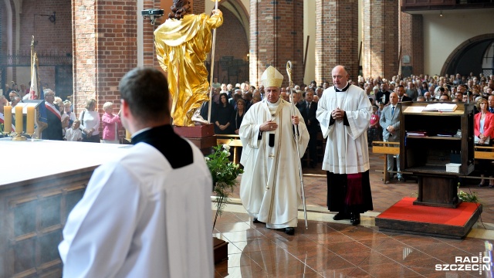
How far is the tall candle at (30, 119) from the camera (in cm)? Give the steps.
Edge pixels: (30, 106), (30, 135)
Real size ≈ 26.6 cm
Apparent size = 135 - 106 = 29 px
Focal length ≈ 660 px
Depth = focal length × real size / apparent size = 660 × 26.6 / 29 = 605.4 cm
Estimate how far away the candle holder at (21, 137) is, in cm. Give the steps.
Edge pixels: (13, 136), (28, 136)
Real size ≈ 13.8 cm
Apparent size = 28 - 13 = 15 px
Depth = focal length × real size / apparent size = 660 × 13.8 / 15 = 607.2 cm
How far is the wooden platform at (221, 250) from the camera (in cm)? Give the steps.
Edge pixels: (215, 237), (216, 264)
Real size ≈ 26.0 cm
Apparent size = √((216 - 215)² + (264 - 237)²) = 27 px
Depth = focal length × real size / apparent size = 660 × 26.0 / 27 = 635.6 cm
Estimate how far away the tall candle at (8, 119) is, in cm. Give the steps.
Edge pixels: (7, 105), (9, 133)
Real size ≈ 25.1 cm
Apparent size = √((9 - 7)² + (133 - 105)²) = 28 px
Depth = focal length × real size / apparent size = 660 × 25.1 / 28 = 591.6 cm
